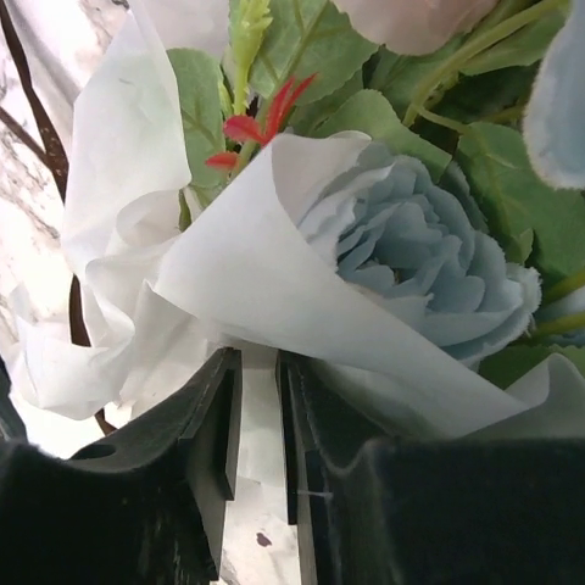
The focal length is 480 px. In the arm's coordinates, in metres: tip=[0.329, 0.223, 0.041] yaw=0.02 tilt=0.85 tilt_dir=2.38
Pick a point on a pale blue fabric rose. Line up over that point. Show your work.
Pale blue fabric rose: at (399, 237)
Spot straight below the gripper: (309, 333)
Offset right in the picture ≈ 0.050 m
Offset up in the picture ≈ 0.045 m
Picture right, in the arm's axes = (cos(yaw), sin(yaw)) = (cos(0.02), sin(0.02)) = (1.000, 0.020)
Picture up, in the arm's axes = (-sin(yaw), cos(yaw)) = (-0.020, 1.000)
Move = offset right × picture right + offset up × picture up = 0.050 × (1.000, 0.020) + 0.045 × (-0.020, 1.000) = (0.049, 0.046) m
New position = tip + move = (0.329, 0.223) + (0.049, 0.046) = (0.378, 0.269) m
Length of the move = √(0.049² + 0.046²) = 0.067 m
Lined up before the move (within 0.02 m)? 0.067 ≥ 0.02, so no
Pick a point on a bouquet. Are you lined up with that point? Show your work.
Bouquet: at (404, 194)
Spot straight below the gripper: (309, 333)
Offset right in the picture ≈ 0.049 m
Offset up in the picture ≈ 0.054 m
Picture right, in the arm's axes = (cos(yaw), sin(yaw)) = (cos(0.02), sin(0.02)) = (1.000, 0.020)
Picture up, in the arm's axes = (-sin(yaw), cos(yaw)) = (-0.020, 1.000)
Move = offset right × picture right + offset up × picture up = 0.049 × (1.000, 0.020) + 0.054 × (-0.020, 1.000) = (0.048, 0.055) m
New position = tip + move = (0.329, 0.223) + (0.048, 0.055) = (0.377, 0.278) m
Length of the move = √(0.048² + 0.055²) = 0.073 m
Lined up (within 0.02 m)? 0.073 ≥ 0.02, so no
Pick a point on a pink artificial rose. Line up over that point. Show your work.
Pink artificial rose: at (414, 27)
Spot straight below the gripper: (309, 333)
Offset right in the picture ≈ 0.048 m
Offset up in the picture ≈ 0.085 m
Picture right, in the arm's axes = (cos(yaw), sin(yaw)) = (cos(0.02), sin(0.02)) = (1.000, 0.020)
Picture up, in the arm's axes = (-sin(yaw), cos(yaw)) = (-0.020, 1.000)
Move = offset right × picture right + offset up × picture up = 0.048 × (1.000, 0.020) + 0.085 × (-0.020, 1.000) = (0.046, 0.086) m
New position = tip + move = (0.329, 0.223) + (0.046, 0.086) = (0.375, 0.309) m
Length of the move = √(0.046² + 0.086²) = 0.098 m
Lined up before the move (within 0.02 m)? 0.098 ≥ 0.02, so no
